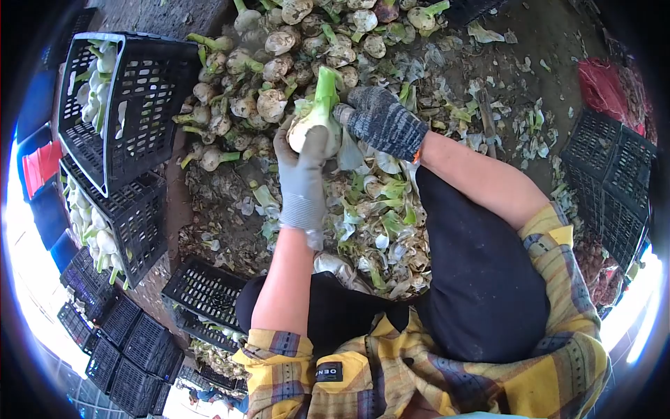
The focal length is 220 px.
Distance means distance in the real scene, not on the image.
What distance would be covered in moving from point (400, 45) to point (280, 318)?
0.566m

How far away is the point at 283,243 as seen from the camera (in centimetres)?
25.3

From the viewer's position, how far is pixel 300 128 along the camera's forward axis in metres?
0.246

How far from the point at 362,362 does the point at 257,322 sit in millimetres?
146

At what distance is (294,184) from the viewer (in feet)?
0.795

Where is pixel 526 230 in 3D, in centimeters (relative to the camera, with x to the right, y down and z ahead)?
(20.8, 2.6, 16.7)

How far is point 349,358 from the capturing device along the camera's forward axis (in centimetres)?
20.6

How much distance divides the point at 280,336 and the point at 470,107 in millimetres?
600

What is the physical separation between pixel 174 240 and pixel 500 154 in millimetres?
1106

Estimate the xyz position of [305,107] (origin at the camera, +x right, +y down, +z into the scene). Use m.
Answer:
(-0.040, -0.129, 0.255)

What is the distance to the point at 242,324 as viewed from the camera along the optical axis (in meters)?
0.294

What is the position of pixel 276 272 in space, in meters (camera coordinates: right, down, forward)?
(-0.075, 0.080, 0.252)

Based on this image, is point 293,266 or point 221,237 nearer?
point 293,266

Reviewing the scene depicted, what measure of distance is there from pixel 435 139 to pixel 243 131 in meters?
0.406

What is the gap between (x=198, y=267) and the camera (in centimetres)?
70.0

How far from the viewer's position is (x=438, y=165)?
0.718 ft

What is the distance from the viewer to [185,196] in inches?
22.17

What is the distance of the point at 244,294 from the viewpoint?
0.316 meters

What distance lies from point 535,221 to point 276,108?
0.435 meters
